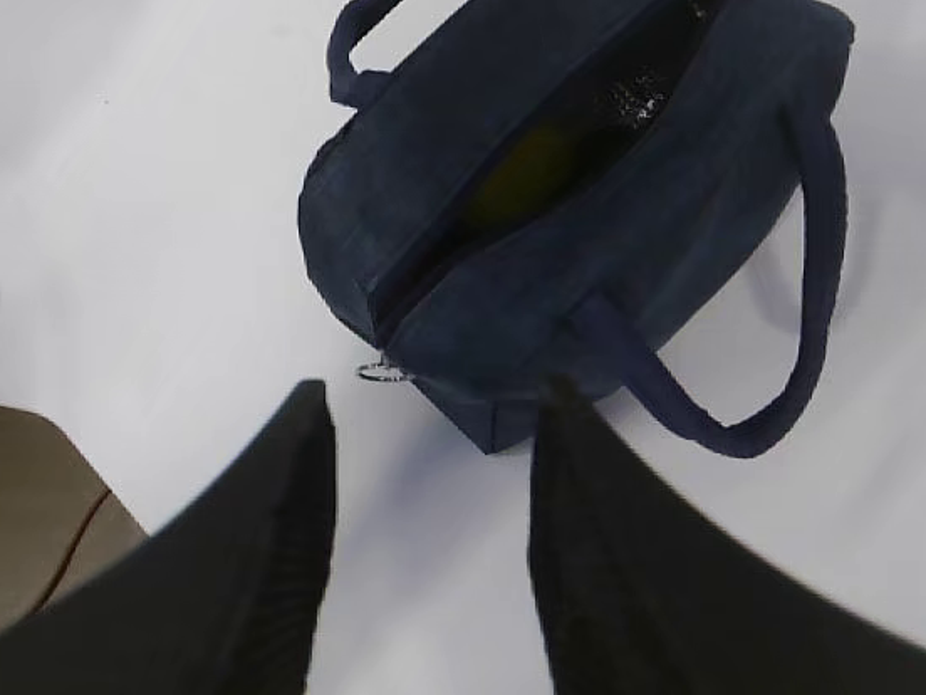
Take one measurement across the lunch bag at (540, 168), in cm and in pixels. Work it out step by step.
Real span: about 19.5 cm
Opposite edges: (314, 160), (844, 180)
Span in pixels = sqrt((844 - 314)^2 + (180 - 160)^2) = 530 px
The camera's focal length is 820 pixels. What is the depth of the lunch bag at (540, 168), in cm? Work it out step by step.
Depth = focal length * real span / span in pixels = 820 * 19.5 / 530 = 30.2 cm
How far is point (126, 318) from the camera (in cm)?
50.0
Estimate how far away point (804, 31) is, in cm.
29.6
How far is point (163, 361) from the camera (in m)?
0.488
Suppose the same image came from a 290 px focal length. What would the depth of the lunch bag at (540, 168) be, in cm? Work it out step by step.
Depth = focal length * real span / span in pixels = 290 * 19.5 / 530 = 10.7 cm
